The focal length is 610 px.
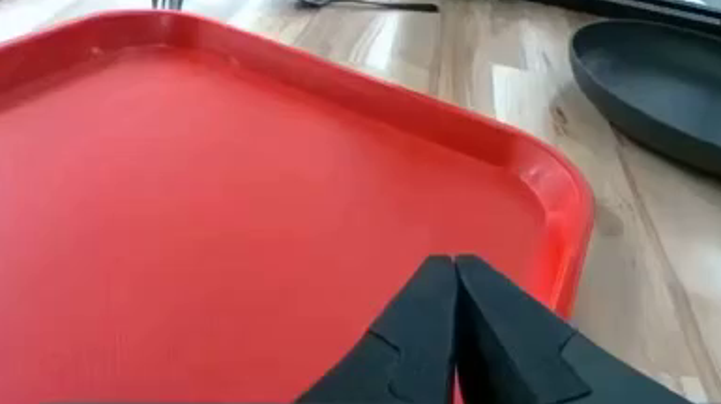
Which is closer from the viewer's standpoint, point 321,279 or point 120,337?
point 120,337

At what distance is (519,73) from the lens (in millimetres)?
505

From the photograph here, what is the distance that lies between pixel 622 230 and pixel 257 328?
218 millimetres

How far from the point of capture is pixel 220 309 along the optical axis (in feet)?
0.85

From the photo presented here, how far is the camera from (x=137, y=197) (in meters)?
0.31

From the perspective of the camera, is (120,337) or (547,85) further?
(547,85)

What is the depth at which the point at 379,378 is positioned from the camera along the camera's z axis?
6.4 centimetres

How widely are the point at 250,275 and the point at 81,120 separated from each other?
0.16 meters

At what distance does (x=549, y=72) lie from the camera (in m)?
0.52

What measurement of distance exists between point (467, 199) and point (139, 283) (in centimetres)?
17.9

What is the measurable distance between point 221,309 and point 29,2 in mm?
358

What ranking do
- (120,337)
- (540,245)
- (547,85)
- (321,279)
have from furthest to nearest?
1. (547,85)
2. (540,245)
3. (321,279)
4. (120,337)

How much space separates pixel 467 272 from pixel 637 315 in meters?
0.23

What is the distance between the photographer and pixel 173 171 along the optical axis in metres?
0.33

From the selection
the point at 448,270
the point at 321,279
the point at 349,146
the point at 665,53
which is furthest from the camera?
the point at 665,53

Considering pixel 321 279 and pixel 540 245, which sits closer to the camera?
pixel 321 279

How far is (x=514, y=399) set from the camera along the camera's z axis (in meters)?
0.07

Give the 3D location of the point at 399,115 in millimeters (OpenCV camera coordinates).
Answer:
(27, -58, 399)

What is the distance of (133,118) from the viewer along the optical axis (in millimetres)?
366

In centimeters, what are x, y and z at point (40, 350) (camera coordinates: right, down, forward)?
(-11.7, 5.5, 23.3)

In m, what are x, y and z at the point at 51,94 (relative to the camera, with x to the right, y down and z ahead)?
(-0.185, -0.065, 0.375)

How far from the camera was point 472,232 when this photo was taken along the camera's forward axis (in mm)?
324

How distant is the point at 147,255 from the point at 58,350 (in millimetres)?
57
